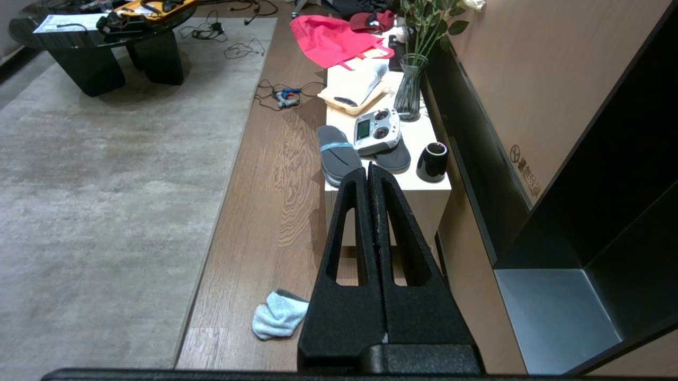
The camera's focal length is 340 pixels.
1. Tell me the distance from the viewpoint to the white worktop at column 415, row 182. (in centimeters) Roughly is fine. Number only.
104
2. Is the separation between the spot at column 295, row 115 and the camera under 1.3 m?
no
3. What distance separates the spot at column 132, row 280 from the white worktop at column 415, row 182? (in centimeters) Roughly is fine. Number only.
107
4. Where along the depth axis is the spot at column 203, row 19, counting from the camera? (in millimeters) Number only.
2807
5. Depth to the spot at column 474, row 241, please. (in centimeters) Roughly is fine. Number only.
100
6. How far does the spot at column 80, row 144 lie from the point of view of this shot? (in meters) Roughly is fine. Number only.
1.74
